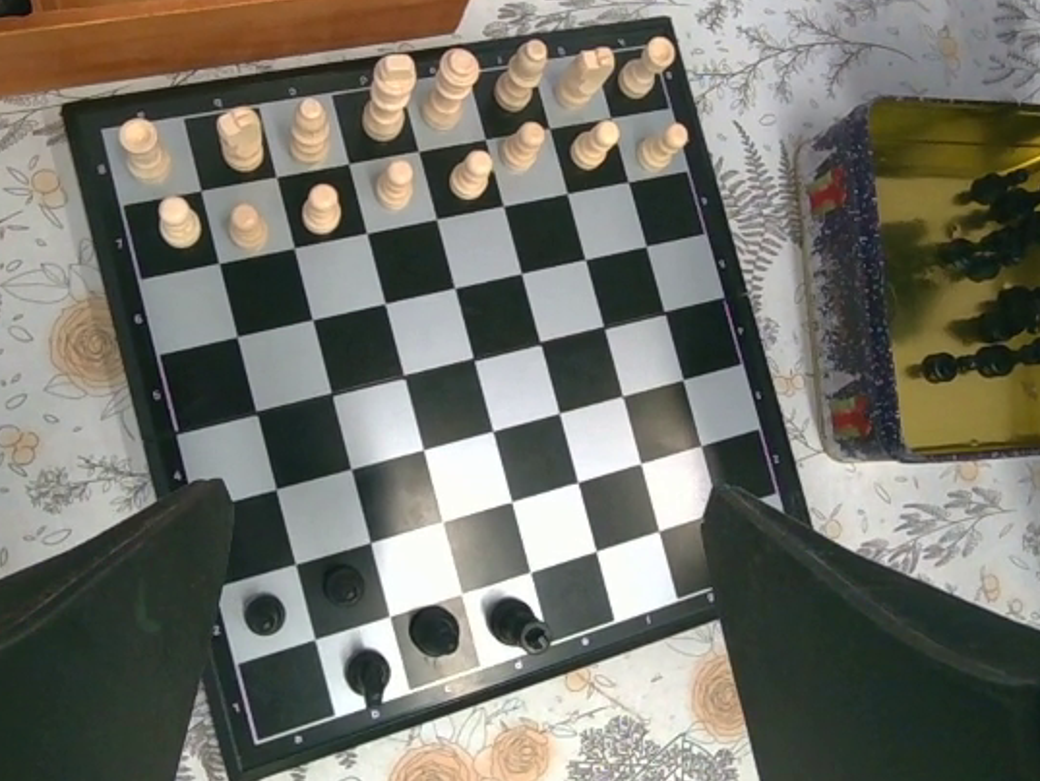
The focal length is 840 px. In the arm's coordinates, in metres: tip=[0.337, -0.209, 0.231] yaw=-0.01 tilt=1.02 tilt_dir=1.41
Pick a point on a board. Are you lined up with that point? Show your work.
Board: pixel (458, 380)
Where the gripper would land if lowered straight down: (356, 500)
Offset right in the picture ≈ 0.041 m
Offset up in the picture ≈ 0.051 m
Picture right, in the arm's axes = (cos(yaw), sin(yaw)) = (cos(-0.01), sin(-0.01)) = (1.000, -0.010)
Picture up, in the arm's axes = (-sin(yaw), cos(yaw)) = (0.010, 1.000)
Move = offset right · picture right + offset up · picture up = 0.041 · (1.000, -0.010) + 0.051 · (0.010, 1.000) = (0.042, 0.051) m
Goal = tip + move = (0.337, -0.209) + (0.042, 0.051) = (0.379, -0.158) m
Distance to move = √(0.042² + 0.051²) = 0.066 m
Lined up (within 0.02 m)? 0.066 ≥ 0.02, so no
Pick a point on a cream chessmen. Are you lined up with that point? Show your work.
Cream chessmen: pixel (138, 134)
Where the gripper would land if lowered straight down: (356, 500)
Offset right in the picture ≈ -0.089 m
Offset up in the picture ≈ 0.136 m
Picture right, in the arm's axes = (cos(yaw), sin(yaw)) = (cos(-0.01), sin(-0.01)) = (1.000, -0.010)
Picture up, in the arm's axes = (-sin(yaw), cos(yaw)) = (0.010, 1.000)
Move = offset right · picture right + offset up · picture up = -0.089 · (1.000, -0.010) + 0.136 · (0.010, 1.000) = (-0.088, 0.137) m
Goal = tip + move = (0.337, -0.209) + (-0.088, 0.137) = (0.249, -0.072) m
Distance to move = √((-0.088)² + 0.137²) = 0.163 m
Lined up (within 0.02 m)? 0.163 ≥ 0.02, so no
